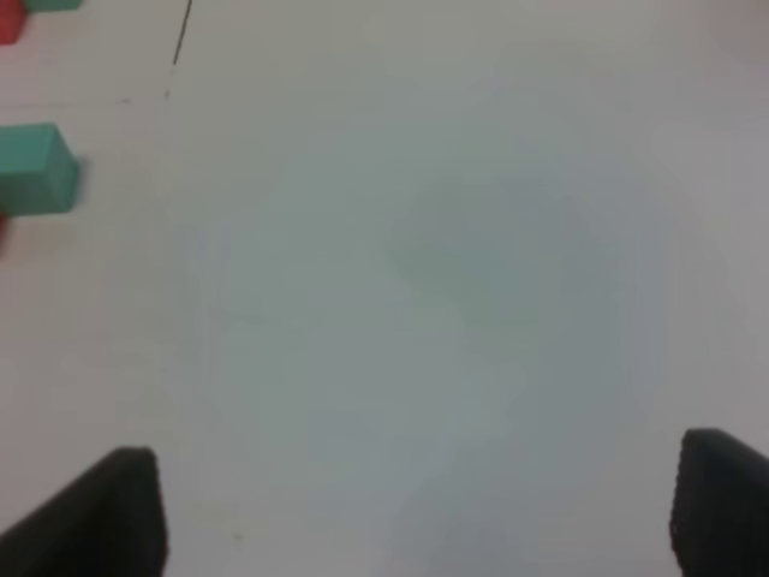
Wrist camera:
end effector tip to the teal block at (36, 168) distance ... 39.6 centimeters
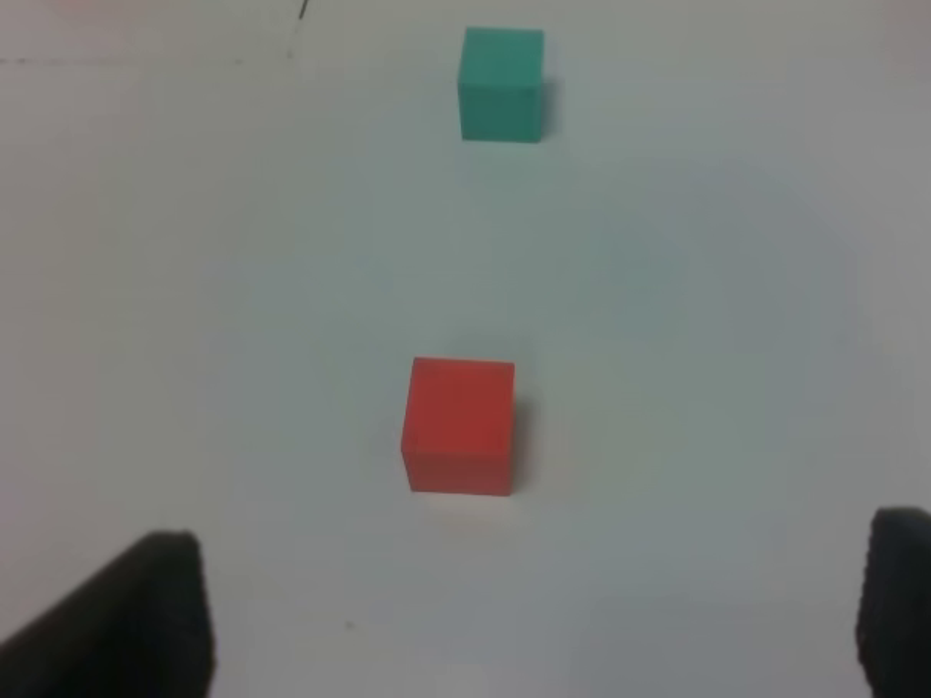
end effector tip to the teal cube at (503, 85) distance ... 37.0 centimeters
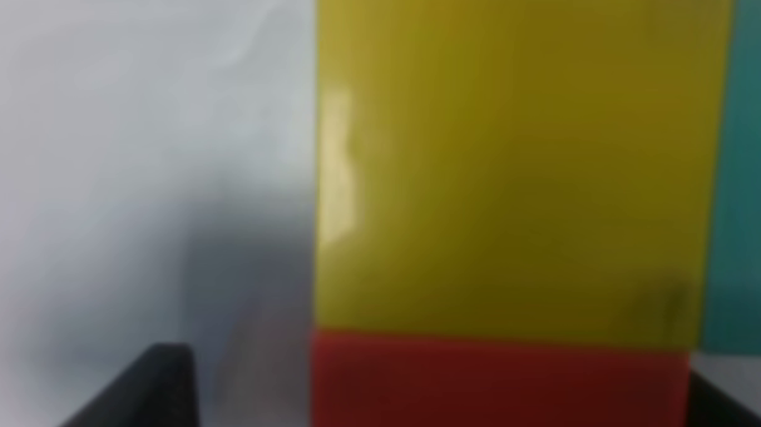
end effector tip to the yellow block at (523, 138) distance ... 5.9 centimeters
